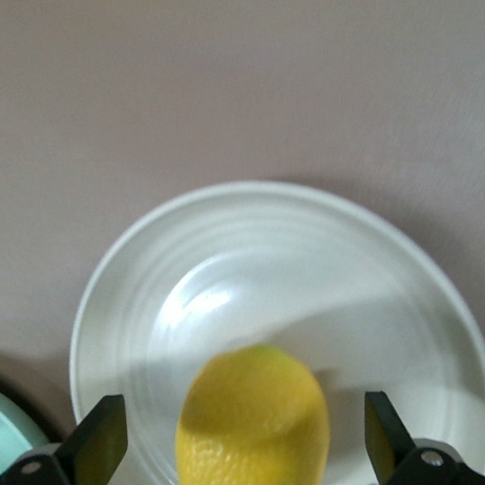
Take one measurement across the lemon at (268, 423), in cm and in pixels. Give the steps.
Actual size ~ 6.2 cm
Opposite edges: (178, 423), (328, 423)
Apparent size = 328 - 178 = 150 px
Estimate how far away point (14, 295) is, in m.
0.249
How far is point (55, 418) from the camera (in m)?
0.251
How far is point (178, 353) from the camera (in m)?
0.214
